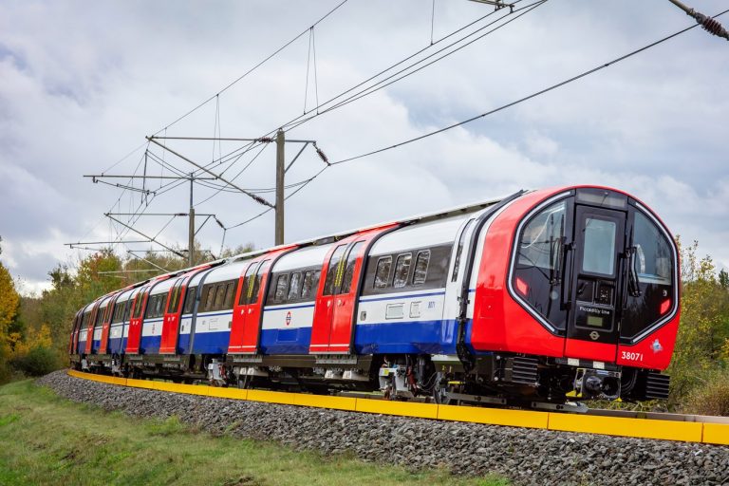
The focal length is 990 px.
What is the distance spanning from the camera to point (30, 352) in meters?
66.1

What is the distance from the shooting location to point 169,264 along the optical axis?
75812mm

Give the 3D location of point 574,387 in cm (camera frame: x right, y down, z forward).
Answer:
(295, 203, 1385)

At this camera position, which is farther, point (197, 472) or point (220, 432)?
point (220, 432)

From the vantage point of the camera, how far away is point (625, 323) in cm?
1409

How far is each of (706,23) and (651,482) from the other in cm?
569

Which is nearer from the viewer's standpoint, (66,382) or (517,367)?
(517,367)

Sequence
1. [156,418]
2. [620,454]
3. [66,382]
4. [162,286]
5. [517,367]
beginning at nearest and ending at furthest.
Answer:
[620,454] → [517,367] → [156,418] → [162,286] → [66,382]

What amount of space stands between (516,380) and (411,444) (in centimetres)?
187

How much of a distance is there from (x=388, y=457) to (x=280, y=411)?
4912mm

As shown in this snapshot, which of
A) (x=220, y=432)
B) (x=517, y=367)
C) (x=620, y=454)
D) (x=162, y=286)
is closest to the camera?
(x=620, y=454)

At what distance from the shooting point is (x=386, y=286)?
16484mm

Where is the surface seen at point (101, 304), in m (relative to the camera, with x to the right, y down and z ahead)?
(-11.24, 2.61, 42.09)

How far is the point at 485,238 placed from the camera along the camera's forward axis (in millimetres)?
14008

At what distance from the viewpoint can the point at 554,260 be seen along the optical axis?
13.8 meters

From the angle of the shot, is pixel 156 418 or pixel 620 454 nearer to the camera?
pixel 620 454

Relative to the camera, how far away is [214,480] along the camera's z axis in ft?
43.4

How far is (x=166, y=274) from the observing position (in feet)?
106

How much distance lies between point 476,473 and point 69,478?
31.2ft

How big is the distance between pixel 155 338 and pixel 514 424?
792 inches

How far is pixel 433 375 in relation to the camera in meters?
15.5

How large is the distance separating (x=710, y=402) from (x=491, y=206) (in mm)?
6123

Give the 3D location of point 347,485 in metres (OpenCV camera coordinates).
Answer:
(-0.19, 2.76, 11.24)
